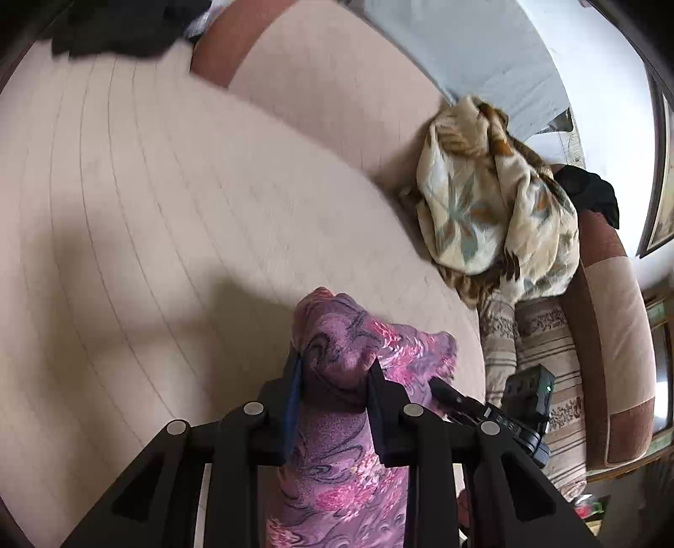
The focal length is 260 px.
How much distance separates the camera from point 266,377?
0.209 m

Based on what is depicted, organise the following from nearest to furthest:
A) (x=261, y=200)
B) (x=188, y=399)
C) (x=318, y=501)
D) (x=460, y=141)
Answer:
(x=318, y=501)
(x=188, y=399)
(x=261, y=200)
(x=460, y=141)

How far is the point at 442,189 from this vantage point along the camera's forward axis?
1.333 feet

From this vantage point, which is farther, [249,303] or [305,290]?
[305,290]

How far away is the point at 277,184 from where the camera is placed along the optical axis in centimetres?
29.2

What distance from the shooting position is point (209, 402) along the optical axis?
0.169 metres

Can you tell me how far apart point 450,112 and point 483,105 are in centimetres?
7.6

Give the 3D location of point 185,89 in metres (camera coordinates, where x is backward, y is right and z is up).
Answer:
(-0.230, -0.198, 0.267)

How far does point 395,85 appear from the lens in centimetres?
33.0

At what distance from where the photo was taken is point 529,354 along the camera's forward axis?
53.5 centimetres

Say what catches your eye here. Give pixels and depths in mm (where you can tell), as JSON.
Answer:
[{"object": "striped cushion", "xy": [543, 350], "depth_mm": 511}, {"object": "beige quilted sofa seat", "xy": [168, 210], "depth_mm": 190}, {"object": "black cloth", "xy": [594, 194]}, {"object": "cream leaf-patterned blanket", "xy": [484, 202], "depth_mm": 404}]

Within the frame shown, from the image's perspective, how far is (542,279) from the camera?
46.0 centimetres

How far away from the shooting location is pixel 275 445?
2.54 inches

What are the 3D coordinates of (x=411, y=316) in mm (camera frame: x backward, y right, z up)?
(-390, 120, -43)

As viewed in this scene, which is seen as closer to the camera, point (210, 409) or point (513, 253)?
point (210, 409)

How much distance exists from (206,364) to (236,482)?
152 millimetres

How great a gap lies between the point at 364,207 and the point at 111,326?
0.378 m

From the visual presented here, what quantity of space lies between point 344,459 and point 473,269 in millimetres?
450
